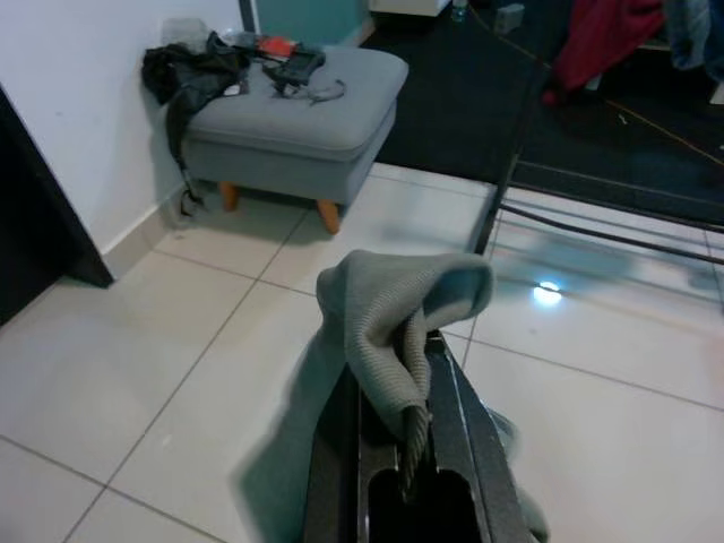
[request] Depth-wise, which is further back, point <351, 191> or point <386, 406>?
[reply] My answer is point <351, 191>.
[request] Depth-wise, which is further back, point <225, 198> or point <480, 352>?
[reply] My answer is point <225, 198>.
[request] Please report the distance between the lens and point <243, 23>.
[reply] Roughly 1.300 m from the viewpoint.
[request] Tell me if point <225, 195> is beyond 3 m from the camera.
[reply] No.
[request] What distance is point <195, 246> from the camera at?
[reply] Looks like 1.181 m.
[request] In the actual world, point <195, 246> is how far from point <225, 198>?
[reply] approx 0.159 m
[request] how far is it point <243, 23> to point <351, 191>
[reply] Approximately 0.638 m.
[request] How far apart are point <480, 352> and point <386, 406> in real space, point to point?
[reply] I get 0.920 m.
